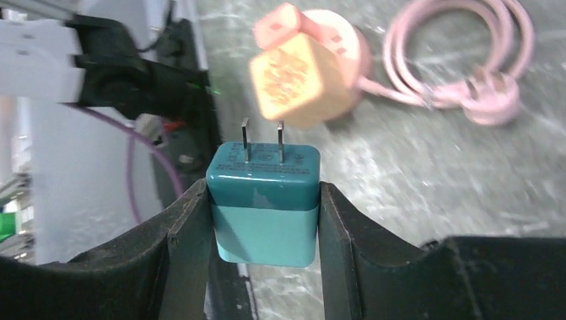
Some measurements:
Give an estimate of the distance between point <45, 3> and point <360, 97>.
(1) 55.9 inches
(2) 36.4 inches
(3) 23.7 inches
3
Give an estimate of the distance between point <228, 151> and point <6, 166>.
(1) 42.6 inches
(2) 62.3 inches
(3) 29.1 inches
1
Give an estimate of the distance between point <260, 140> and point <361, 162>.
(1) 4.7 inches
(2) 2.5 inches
1
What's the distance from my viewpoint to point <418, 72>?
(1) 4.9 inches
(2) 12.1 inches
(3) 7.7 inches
2
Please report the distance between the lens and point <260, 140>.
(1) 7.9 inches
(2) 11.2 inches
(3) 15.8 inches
3
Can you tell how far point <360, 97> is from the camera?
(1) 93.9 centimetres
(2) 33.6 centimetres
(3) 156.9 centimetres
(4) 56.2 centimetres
2
